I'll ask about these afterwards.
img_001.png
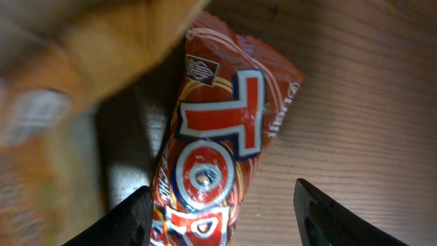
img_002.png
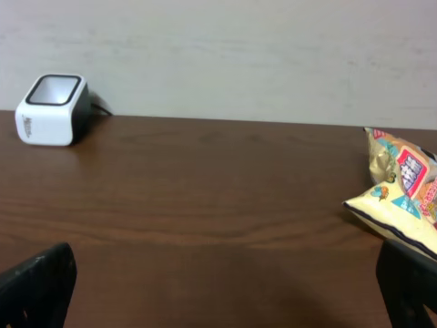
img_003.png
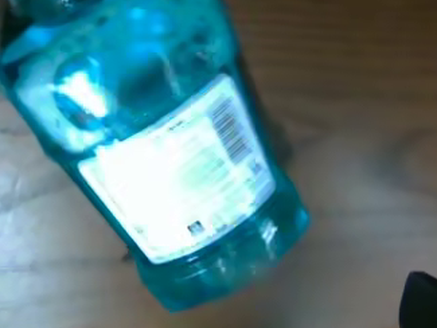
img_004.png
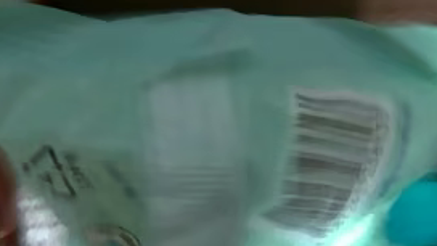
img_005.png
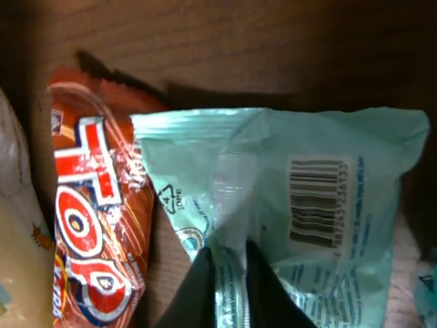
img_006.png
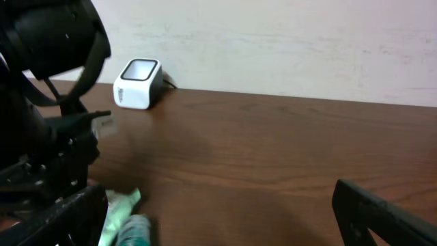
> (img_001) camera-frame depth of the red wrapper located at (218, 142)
88 mm
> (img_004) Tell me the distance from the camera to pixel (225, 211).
87 mm
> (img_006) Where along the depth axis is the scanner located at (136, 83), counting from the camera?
484 mm
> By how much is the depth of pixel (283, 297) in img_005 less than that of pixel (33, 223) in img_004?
22 mm
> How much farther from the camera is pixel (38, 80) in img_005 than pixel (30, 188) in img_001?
37 mm
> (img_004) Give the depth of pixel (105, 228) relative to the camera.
85 mm
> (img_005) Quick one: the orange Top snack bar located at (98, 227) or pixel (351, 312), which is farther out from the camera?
the orange Top snack bar located at (98, 227)
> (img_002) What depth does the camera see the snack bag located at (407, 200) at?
314 mm
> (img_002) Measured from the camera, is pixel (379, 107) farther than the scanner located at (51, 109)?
yep
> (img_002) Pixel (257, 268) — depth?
298 mm
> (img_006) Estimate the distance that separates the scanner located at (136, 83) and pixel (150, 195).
274 mm
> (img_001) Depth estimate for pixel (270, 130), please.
97 mm
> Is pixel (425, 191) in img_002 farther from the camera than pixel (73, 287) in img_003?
yep
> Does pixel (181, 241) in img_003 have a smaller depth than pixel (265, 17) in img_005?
nope
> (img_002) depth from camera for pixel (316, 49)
549 mm
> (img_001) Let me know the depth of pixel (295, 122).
117 mm
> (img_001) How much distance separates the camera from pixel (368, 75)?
118 mm
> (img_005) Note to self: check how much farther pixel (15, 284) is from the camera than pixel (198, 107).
34 mm
